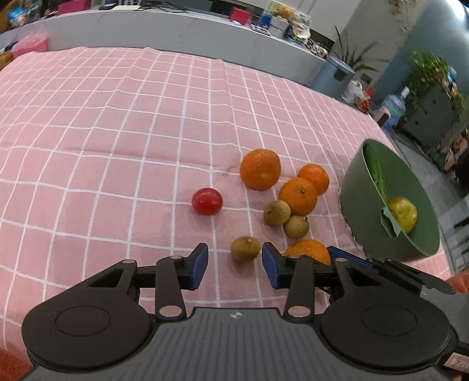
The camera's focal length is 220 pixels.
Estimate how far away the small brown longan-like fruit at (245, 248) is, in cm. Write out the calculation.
Actual size ≈ 2.3 cm
Endpoints: (242, 236), (248, 261)
Apparent size = √((248 − 242)² + (261 − 236)²) = 26 px
Distance = focal length × actual size ÷ apparent size = 220 × 2.3 ÷ 26 = 19.5 cm
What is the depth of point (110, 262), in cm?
15.8
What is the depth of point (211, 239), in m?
0.204
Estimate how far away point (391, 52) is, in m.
1.474
